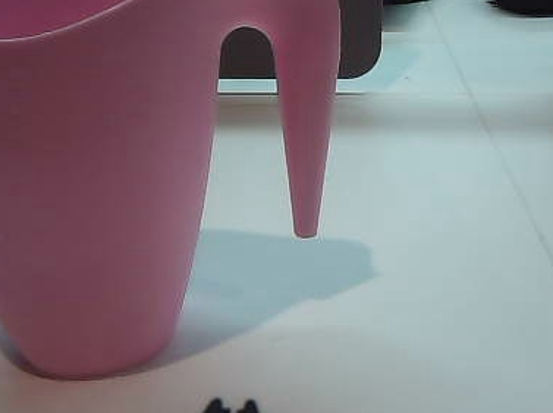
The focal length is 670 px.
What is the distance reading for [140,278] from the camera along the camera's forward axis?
1.053ft

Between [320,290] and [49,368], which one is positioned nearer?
[49,368]

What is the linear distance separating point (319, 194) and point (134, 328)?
0.381ft

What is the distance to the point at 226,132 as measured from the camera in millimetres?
647

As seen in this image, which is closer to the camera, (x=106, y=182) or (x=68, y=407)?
(x=106, y=182)

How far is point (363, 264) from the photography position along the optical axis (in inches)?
17.11

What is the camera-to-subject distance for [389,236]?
465mm

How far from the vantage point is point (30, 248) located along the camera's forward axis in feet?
0.96

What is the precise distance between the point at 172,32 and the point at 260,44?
44.9 cm

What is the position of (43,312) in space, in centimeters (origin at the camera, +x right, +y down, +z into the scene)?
(-10.9, 4.9, 31.9)

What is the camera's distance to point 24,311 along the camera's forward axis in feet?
1.05

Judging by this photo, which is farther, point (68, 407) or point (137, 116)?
point (68, 407)

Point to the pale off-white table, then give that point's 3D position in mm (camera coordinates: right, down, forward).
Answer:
(480,380), at (103, 88, 340)

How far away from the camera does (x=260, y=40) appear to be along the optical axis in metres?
0.69

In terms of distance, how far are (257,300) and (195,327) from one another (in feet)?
0.14

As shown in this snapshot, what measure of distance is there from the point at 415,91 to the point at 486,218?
0.29 metres

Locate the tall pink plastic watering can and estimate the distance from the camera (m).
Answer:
(72, 157), 0.269 m

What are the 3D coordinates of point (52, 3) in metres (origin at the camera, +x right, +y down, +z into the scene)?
(-0.114, -0.104, 0.340)

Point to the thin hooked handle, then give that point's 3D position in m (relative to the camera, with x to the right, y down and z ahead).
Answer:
[307,100], at (0.015, -0.052, 0.321)

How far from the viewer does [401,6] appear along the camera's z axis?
112.0 centimetres
